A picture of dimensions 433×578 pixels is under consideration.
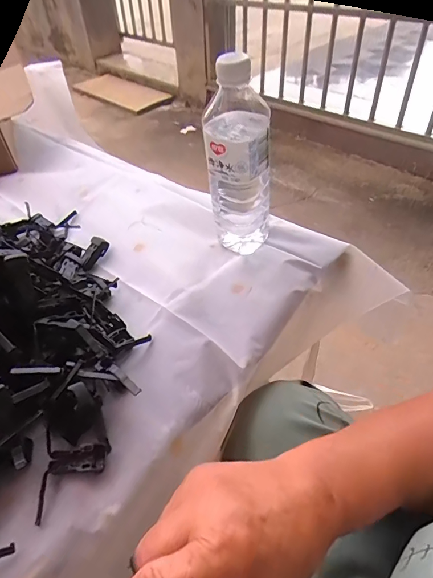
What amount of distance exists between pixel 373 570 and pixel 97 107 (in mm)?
2516

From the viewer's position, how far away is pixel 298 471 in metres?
0.246

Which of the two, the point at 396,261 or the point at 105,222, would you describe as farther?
the point at 396,261

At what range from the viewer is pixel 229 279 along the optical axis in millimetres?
450

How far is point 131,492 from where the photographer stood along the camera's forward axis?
1.008 ft

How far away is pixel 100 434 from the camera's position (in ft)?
1.103

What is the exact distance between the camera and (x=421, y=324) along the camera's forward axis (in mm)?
1015

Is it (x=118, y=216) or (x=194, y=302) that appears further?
(x=118, y=216)

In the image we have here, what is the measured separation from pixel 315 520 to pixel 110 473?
0.556 feet

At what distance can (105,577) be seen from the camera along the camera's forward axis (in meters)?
0.283

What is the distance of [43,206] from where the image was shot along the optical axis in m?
0.587

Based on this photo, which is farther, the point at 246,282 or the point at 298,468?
the point at 246,282

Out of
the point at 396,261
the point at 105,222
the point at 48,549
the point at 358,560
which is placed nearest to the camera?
the point at 48,549

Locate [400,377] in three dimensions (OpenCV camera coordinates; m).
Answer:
(0.434, 0.207, 0.935)

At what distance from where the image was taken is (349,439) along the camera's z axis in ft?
0.916

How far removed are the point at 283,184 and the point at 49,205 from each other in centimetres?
124.4

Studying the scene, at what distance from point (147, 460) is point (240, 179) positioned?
0.913 ft

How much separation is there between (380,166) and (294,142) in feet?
1.234

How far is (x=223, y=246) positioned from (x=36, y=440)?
0.962 ft

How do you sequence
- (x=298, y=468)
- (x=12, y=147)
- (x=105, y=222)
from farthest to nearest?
(x=12, y=147), (x=105, y=222), (x=298, y=468)

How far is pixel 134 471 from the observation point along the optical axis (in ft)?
1.037

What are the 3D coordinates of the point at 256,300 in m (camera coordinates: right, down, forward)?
(0.043, 0.013, 0.426)

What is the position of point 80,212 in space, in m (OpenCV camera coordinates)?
(-0.192, -0.107, 0.559)
